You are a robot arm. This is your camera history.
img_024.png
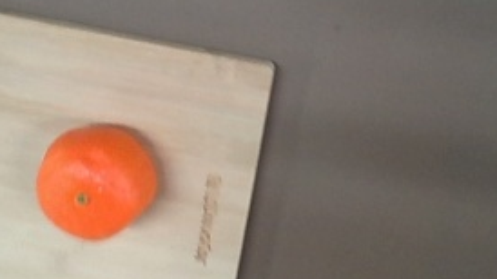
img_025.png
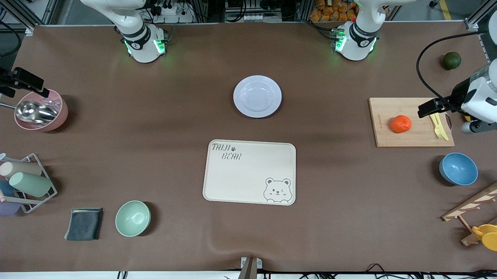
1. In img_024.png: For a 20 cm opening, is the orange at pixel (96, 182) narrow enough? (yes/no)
Yes.
